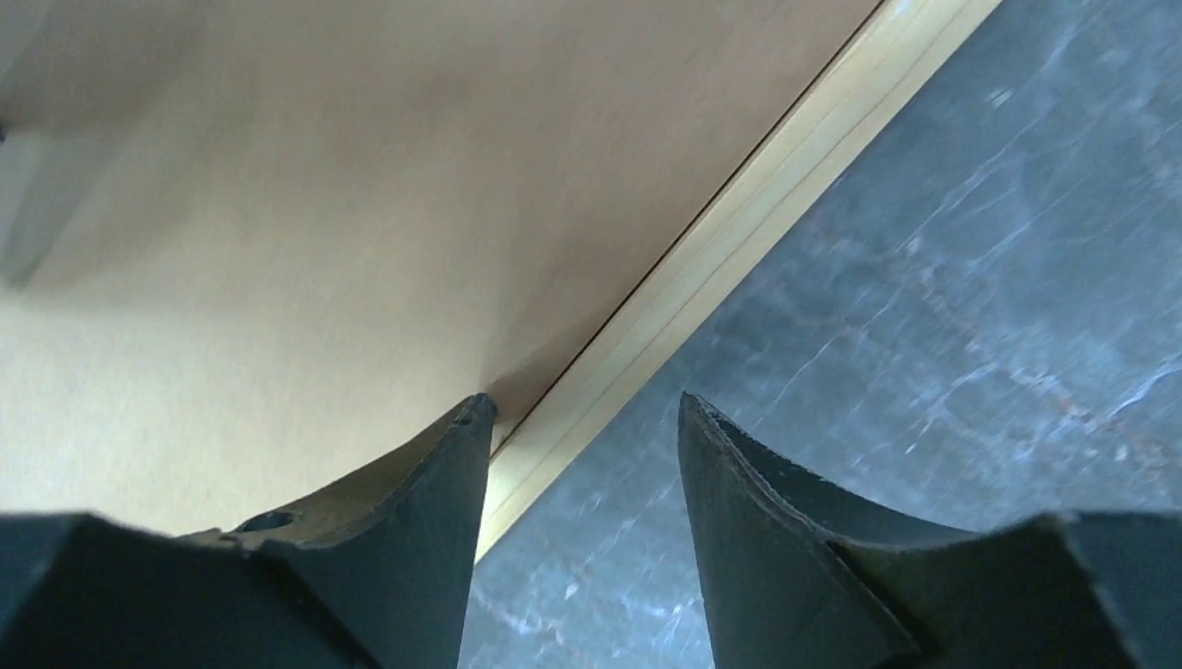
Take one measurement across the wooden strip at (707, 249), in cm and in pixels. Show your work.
True size ≈ 1.7 cm
Endpoints: (688, 231), (740, 280)
Size in pixels = √((740 - 688)² + (280 - 231)²) = 71 px
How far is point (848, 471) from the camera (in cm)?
16.2
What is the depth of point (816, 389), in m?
0.154
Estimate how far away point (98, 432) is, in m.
0.175
